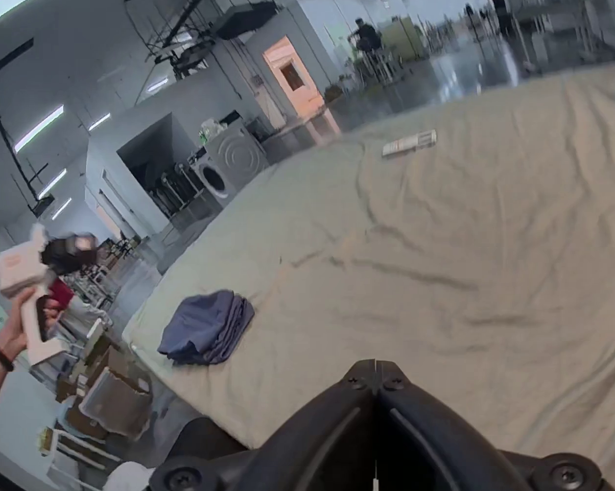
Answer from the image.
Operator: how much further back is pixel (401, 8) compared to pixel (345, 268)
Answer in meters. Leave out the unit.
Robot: 4.053
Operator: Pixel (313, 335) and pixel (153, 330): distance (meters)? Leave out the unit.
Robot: 0.674
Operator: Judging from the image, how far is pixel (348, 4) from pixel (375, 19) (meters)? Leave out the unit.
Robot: 0.774
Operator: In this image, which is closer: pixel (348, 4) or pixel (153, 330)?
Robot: pixel (153, 330)
